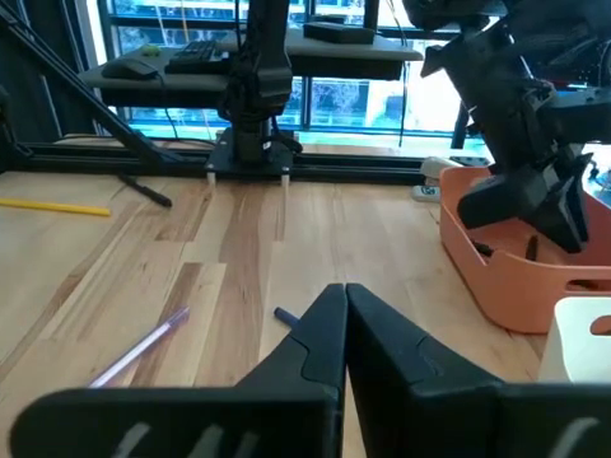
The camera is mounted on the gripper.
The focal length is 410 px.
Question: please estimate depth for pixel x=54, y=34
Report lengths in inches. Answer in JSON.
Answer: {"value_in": 107.8}

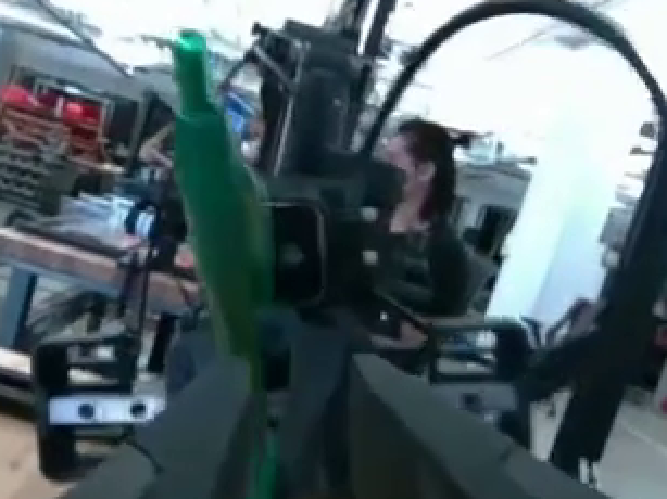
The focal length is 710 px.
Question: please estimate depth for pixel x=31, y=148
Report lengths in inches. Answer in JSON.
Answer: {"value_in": 189.7}

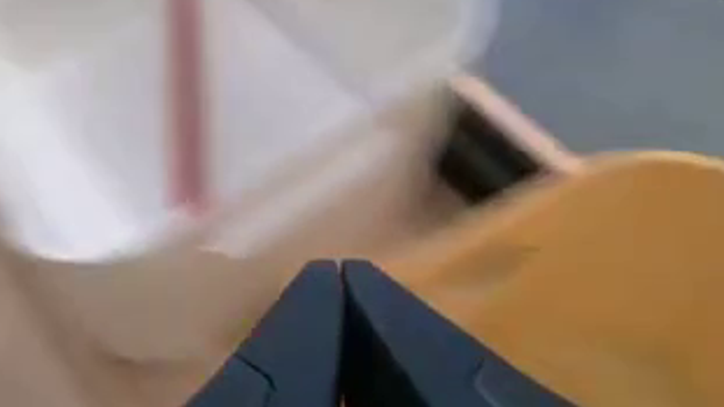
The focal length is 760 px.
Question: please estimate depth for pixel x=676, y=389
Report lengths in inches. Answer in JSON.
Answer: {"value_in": 9.1}

